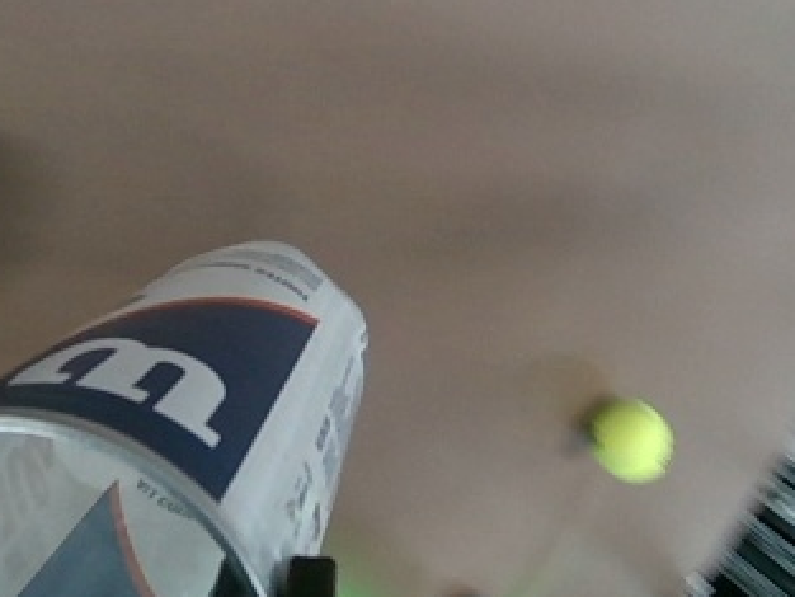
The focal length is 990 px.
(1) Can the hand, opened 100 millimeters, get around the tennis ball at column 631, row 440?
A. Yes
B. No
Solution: A. Yes
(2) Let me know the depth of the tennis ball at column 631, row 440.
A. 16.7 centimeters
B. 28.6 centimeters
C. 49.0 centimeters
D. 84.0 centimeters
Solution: D. 84.0 centimeters
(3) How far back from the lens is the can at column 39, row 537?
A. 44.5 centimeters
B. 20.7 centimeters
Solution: B. 20.7 centimeters
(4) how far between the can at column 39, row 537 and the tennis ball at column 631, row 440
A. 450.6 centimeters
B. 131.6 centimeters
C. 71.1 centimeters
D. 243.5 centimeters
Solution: C. 71.1 centimeters
